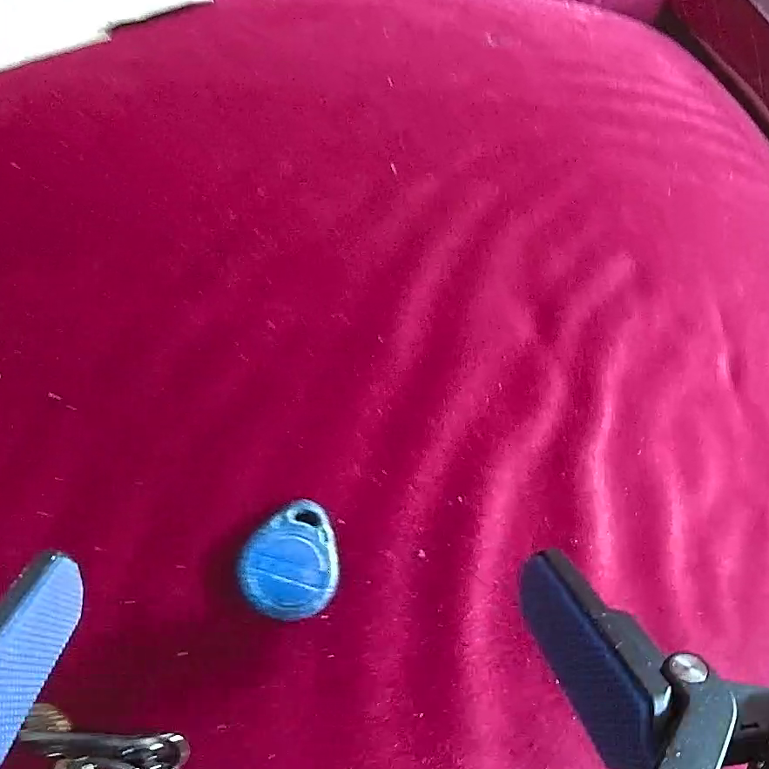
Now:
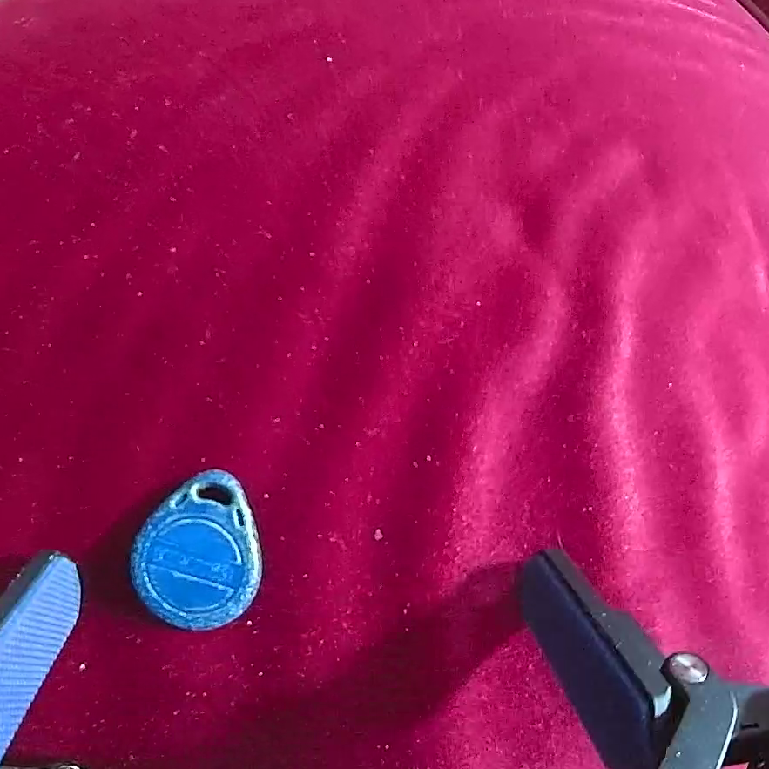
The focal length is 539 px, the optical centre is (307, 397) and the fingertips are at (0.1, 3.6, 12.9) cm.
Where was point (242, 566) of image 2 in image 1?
[325, 572]
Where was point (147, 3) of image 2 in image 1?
[232, 83]
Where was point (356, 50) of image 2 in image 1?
[415, 160]
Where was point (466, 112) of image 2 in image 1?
[499, 224]
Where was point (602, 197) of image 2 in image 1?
[598, 301]
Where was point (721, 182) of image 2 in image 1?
[698, 286]
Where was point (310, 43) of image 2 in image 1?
[377, 150]
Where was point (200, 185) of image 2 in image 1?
[291, 271]
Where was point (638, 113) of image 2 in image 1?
[635, 228]
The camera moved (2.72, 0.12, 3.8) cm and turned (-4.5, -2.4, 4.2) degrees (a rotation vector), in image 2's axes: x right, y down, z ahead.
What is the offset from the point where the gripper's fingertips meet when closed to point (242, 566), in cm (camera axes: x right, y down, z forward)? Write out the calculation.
Same point in image 1: (325, 572)
Lens distortion: small
Corrected for the turn = (325, 572) rotated by (4.5, 2.4, -4.2) degrees = (358, 524)
Parallax in x = 358 − 242 = 116 px
Pixels from centre = 358 − 307 = 51 px
Depth = (focal length × move right − pixels from centre × move ahead) ÷ parallax = (539 × 2.72 − 51 × 3.8) ÷ 116 = (1466.08 − 193.8) ÷ 116 = 1272.28 ÷ 116 = 11.0 cm
Right of the camera ≈ -1.4 cm
Down from the camera ≈ 3.6 cm
From the fingertips = (right, down, depth) − fingertips = (-1.4, 3.6, 11.0) − (0.1, 3.6, 12.9) = (-1.5, 0.0, -1.9) cm
Between the fingers? yes
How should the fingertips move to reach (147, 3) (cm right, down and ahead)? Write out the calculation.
Same point in image 1: (232, 83)
Lens distortion: too large to triangulate
Depth ≈ 16.8 cm
Right of the camera ≈ -6.5 cm
Down from the camera ≈ -16.0 cm
From the fingertips = (right, down, depth) − fingertips = (-6.5, -16.0, 16.8) − (0.1, 3.6, 12.9) = (-6.6, -19.6, 3.9) cm
Between the fingers? no
